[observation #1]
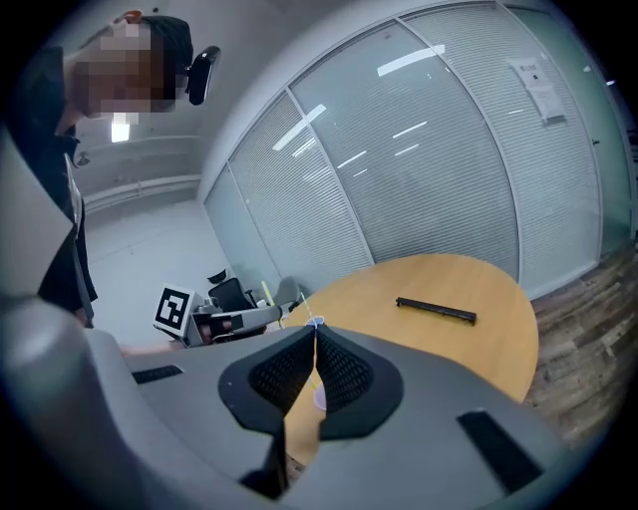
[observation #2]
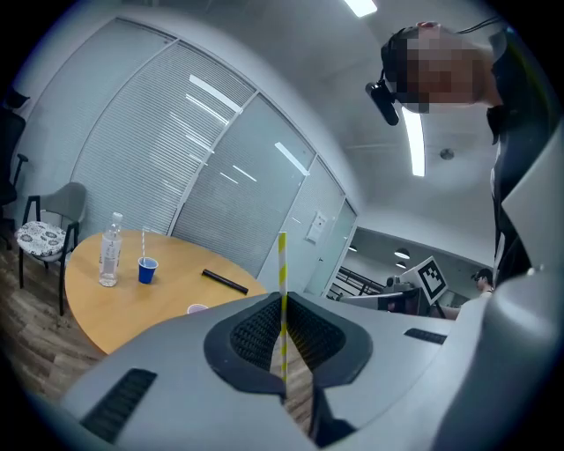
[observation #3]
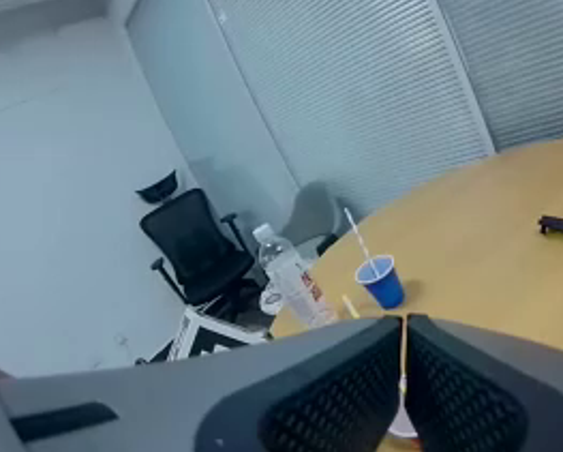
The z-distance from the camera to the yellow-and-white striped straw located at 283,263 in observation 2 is 0.10 m.
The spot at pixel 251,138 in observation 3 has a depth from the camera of 1.94 m.
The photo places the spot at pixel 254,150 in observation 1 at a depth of 1.32 m.
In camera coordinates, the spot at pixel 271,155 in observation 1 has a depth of 1.25 m.
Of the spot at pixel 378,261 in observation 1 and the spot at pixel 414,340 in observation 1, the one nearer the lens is the spot at pixel 414,340 in observation 1.
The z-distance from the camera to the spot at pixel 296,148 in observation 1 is 1.11 m.
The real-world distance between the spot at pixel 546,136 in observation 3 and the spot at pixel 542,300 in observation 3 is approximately 0.79 m.
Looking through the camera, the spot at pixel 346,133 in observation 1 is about 0.88 m away.
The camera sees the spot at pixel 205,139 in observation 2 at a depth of 0.96 m.
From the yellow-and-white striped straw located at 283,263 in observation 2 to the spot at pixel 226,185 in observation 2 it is 1.26 m.
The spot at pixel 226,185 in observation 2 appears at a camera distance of 1.17 m.
